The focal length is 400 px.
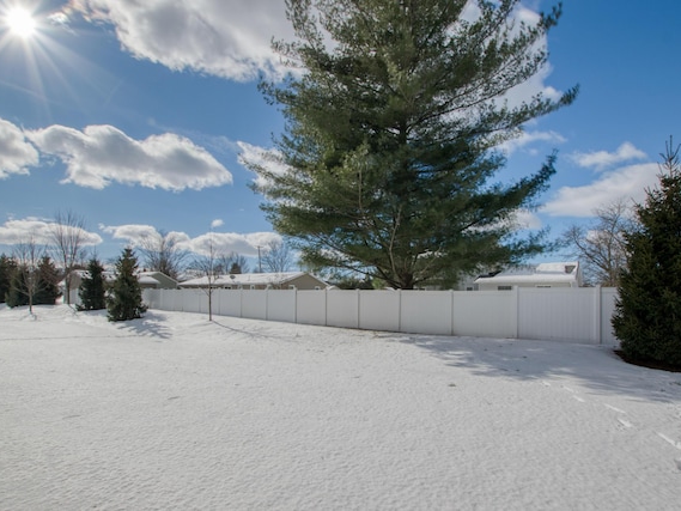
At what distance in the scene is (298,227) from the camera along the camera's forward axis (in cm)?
1162

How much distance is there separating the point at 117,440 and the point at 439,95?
1132cm

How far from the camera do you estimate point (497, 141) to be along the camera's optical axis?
11.8 metres

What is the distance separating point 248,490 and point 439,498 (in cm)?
128

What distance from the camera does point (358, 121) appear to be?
39.2 ft

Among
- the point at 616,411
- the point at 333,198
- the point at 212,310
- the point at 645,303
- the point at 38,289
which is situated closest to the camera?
the point at 616,411

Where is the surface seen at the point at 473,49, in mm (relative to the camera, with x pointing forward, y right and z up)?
(11103, 3758, 5814)

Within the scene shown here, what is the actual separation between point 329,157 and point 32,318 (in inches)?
825

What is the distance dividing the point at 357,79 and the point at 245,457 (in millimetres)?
11306

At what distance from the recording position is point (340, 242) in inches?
485

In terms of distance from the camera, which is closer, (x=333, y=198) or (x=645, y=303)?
(x=645, y=303)

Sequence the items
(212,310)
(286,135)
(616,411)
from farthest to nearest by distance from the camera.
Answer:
1. (212,310)
2. (286,135)
3. (616,411)

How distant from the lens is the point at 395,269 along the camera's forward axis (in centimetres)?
1249

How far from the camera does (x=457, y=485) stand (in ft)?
9.04

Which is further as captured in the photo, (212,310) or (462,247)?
(212,310)

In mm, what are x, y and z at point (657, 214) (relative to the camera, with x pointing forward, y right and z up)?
(7423, 6058, 777)

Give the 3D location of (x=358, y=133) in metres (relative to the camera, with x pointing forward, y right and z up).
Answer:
(11.64, 0.54, 3.59)

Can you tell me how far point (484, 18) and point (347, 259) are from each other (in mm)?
8092

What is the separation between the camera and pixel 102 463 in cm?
314

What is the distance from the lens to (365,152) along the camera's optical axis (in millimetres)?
9894

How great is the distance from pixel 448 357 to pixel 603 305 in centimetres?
421

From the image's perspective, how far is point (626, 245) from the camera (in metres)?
7.88

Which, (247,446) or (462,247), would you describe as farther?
(462,247)
